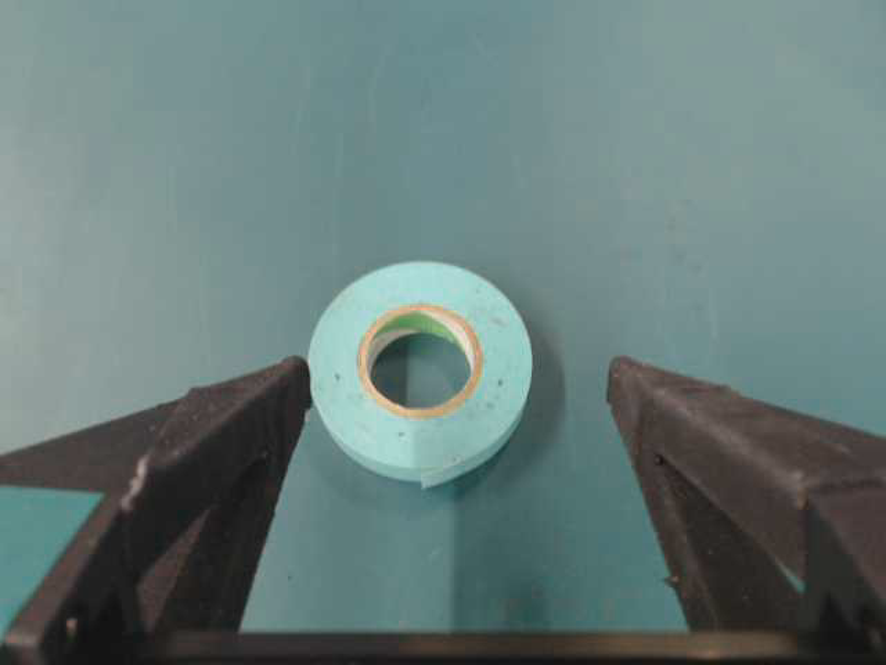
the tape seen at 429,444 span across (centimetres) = 5.3
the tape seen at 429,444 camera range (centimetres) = 20.5
